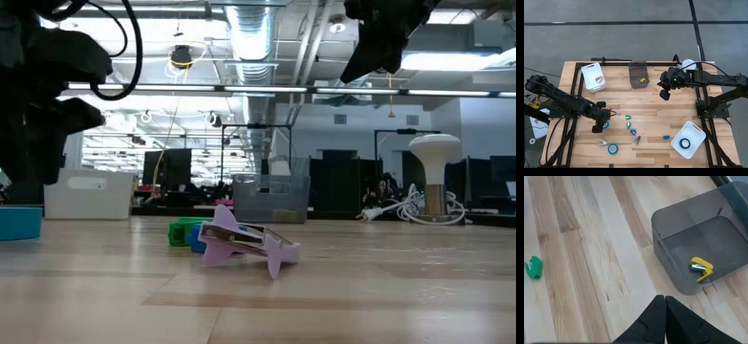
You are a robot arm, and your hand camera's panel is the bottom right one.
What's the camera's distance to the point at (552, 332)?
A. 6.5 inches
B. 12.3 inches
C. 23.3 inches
B
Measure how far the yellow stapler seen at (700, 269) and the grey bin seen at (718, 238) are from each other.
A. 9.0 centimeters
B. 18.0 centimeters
A
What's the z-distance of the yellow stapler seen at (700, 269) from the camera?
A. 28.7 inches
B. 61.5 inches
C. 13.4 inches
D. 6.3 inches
C
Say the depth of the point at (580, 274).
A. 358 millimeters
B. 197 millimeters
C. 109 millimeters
A
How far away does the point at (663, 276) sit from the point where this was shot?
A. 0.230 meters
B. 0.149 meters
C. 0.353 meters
C
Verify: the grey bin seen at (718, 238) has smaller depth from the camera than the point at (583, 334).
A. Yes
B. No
B
